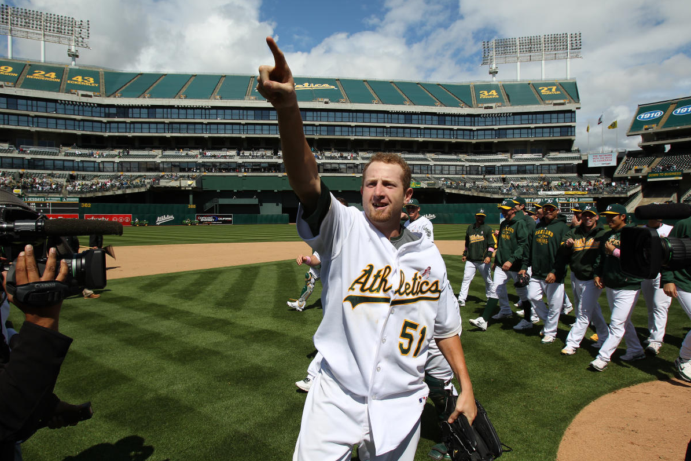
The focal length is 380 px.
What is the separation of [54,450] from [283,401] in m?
2.18

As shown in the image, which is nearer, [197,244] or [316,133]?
[197,244]

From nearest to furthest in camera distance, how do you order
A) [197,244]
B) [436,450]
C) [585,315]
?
[436,450]
[585,315]
[197,244]

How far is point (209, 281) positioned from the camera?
38.7 feet

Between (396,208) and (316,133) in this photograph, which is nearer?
(396,208)

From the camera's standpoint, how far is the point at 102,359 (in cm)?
568

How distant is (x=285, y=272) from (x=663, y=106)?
59.3 meters

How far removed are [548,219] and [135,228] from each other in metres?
38.9

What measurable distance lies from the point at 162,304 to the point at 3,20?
7819 centimetres

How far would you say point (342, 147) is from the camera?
61.4 m

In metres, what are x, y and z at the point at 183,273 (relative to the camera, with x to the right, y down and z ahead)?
(-5.65, 1.48, 13.34)

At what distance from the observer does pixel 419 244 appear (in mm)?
2222

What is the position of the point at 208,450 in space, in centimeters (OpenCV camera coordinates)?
(-127, 203, 353)

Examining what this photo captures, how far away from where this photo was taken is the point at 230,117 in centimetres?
5802

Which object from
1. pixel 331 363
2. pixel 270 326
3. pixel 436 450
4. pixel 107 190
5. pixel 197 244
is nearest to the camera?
pixel 331 363

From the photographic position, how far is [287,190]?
2085 inches

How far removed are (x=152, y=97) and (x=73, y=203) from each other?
80.5 ft

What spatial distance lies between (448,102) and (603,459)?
213 ft

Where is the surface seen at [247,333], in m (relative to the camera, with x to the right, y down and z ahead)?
(-1.77, 1.85, 6.88)

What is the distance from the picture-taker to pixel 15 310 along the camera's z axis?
849 cm

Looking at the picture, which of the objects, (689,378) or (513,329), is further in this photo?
(513,329)

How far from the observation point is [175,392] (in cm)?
464

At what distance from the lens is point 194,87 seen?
200ft
